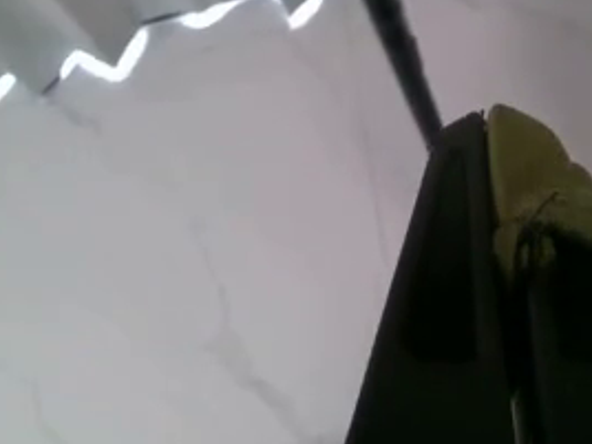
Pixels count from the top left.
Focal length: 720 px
The range from the camera to pixel (115, 215) is 1.33 m.
The nearer to the camera, of pixel (3, 166) and pixel (29, 425), is pixel (29, 425).
Of pixel (471, 87) and pixel (32, 34), the camera is closer to pixel (471, 87).
